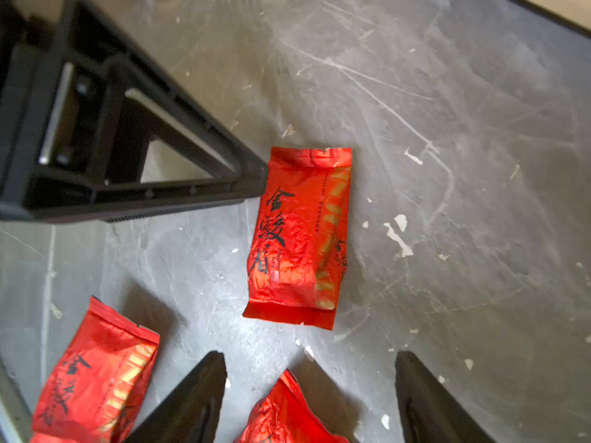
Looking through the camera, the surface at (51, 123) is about 77 mm away.
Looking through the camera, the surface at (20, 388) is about 200 mm away.
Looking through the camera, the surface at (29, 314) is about 206 mm away.
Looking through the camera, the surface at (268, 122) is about 181 mm away.
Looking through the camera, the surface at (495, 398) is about 130 mm away.
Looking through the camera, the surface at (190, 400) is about 78 mm away.
